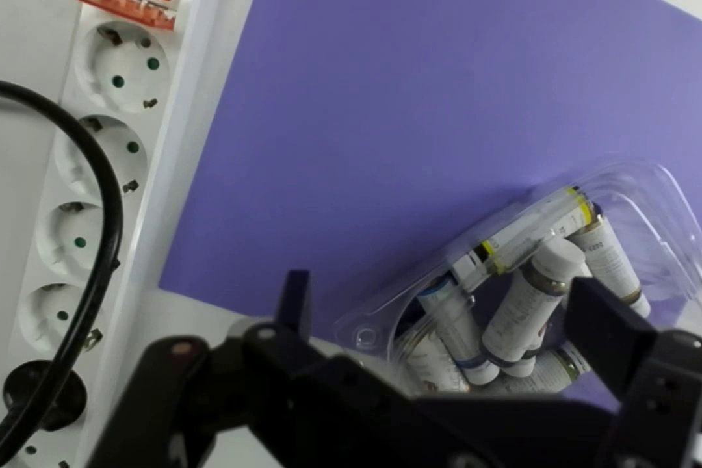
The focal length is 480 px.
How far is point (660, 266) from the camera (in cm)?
31.6
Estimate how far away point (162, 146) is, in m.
0.23
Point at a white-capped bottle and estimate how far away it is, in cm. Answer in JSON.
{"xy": [544, 277], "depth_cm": 23.9}
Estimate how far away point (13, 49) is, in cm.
24.1
